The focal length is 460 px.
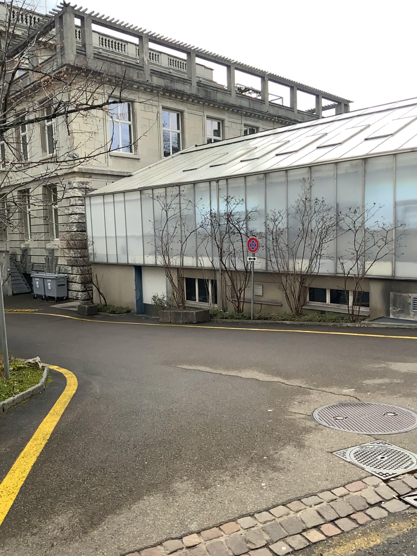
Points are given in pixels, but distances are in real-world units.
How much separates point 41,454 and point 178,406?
151cm

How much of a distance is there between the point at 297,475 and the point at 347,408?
1.53 meters

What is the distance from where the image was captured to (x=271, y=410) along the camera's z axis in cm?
448

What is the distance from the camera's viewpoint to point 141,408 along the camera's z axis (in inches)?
185

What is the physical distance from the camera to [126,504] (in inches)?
111

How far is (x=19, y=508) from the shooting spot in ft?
9.23

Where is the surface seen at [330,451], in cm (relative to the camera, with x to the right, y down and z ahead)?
(92, 135, 348)

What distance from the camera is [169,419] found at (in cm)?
435

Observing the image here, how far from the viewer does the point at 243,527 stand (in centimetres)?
255

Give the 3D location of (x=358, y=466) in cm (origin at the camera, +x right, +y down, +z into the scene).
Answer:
(104, 135, 319)

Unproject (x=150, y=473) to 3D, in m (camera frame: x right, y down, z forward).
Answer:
(-0.40, 1.40, 3.20)

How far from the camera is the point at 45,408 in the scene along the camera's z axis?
474 cm

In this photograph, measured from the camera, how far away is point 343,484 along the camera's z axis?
3000mm

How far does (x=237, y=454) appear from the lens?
350 centimetres
